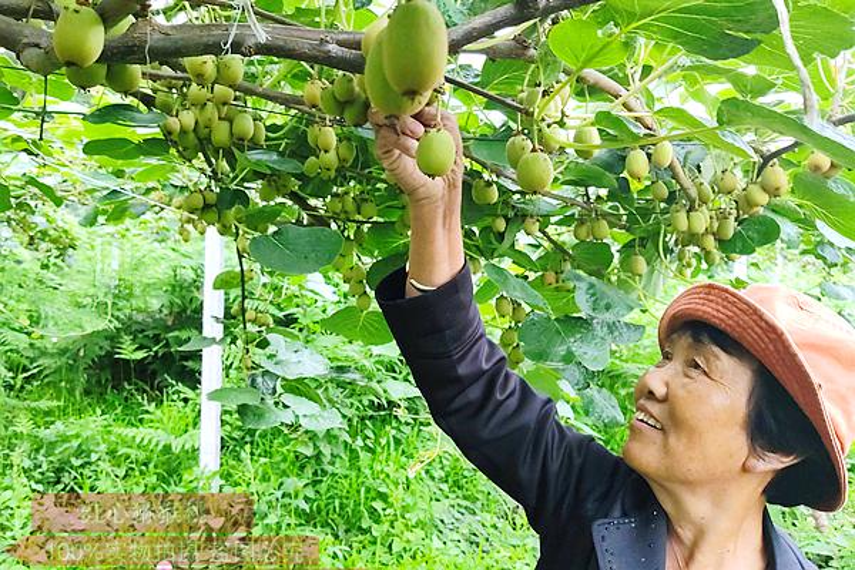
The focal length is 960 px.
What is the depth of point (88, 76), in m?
0.730
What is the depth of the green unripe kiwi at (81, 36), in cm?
62.0
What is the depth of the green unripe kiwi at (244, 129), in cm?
111.1
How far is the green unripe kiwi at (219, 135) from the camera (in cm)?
110.9
